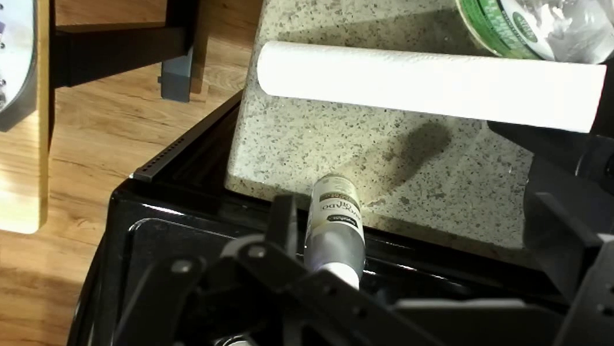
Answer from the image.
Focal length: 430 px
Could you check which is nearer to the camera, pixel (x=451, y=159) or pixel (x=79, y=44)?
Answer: pixel (x=451, y=159)
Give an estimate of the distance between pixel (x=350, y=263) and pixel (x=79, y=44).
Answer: 22.1 in
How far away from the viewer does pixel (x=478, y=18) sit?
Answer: 14.6 in
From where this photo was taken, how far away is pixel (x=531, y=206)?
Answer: 6.0 in
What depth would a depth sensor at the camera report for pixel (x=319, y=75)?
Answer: 15.4 in
